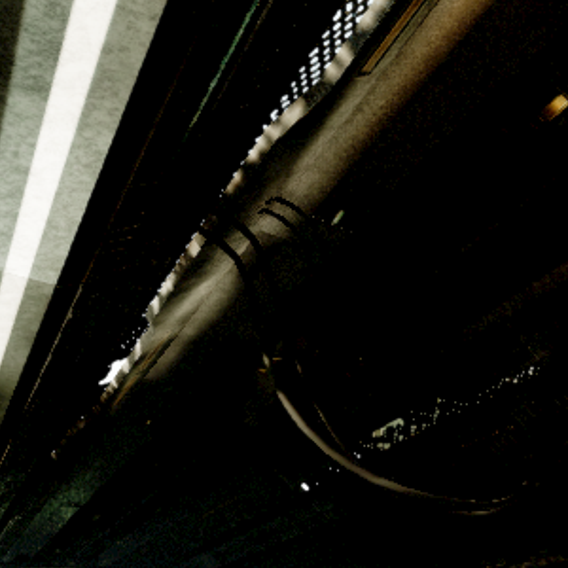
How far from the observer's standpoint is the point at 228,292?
12.6ft

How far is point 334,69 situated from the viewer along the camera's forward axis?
238cm

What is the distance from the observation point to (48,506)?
7.98 metres

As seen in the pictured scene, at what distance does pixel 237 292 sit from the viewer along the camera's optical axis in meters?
3.83

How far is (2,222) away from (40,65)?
0.72 metres

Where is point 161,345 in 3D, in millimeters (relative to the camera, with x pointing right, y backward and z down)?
(-802, -4270, 454)

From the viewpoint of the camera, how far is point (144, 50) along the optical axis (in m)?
1.75

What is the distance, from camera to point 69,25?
1708 millimetres

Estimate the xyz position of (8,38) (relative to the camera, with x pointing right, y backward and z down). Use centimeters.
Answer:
(-66, -175, -58)

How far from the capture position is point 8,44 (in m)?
1.76

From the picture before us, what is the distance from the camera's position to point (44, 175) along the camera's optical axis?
6.99 feet

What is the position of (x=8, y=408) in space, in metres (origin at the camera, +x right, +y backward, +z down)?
(-1.54, -3.66, 0.74)

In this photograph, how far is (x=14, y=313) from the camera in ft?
9.25
